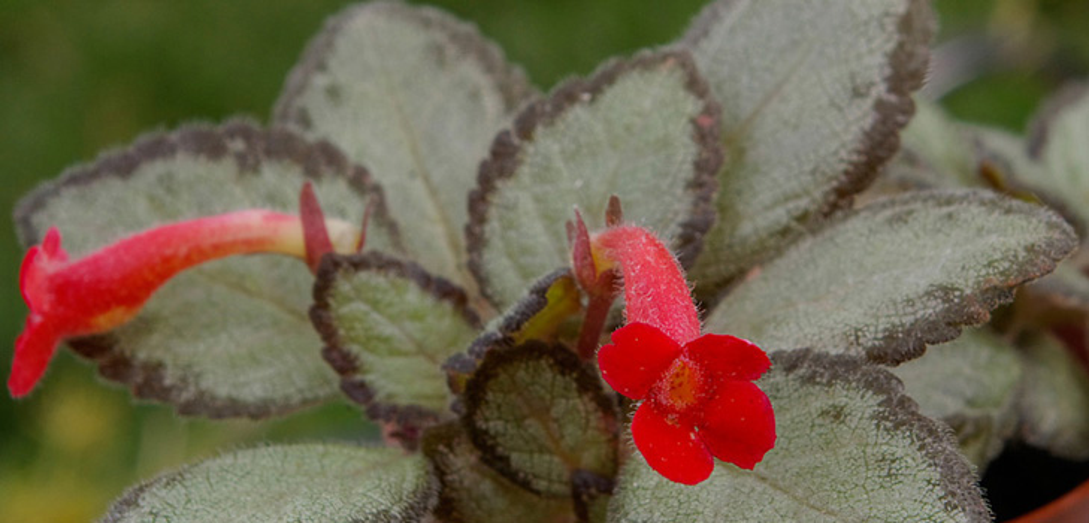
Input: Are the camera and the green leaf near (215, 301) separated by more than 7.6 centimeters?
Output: yes
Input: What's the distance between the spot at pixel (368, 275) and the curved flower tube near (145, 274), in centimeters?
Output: 2.1 centimeters
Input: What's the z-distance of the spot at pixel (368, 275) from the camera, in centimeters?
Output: Looks like 14.4 centimeters.
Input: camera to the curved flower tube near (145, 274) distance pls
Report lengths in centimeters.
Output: Maybe 14.7 centimeters.
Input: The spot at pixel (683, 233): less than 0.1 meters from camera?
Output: no
